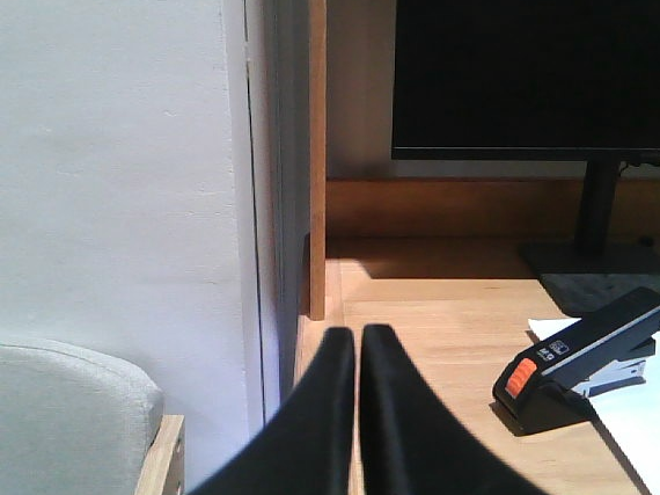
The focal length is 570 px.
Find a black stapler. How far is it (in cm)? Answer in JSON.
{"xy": [595, 356], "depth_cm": 43.8}
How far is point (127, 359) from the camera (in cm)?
57.6
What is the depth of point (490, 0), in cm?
53.2
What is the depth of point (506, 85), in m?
0.558
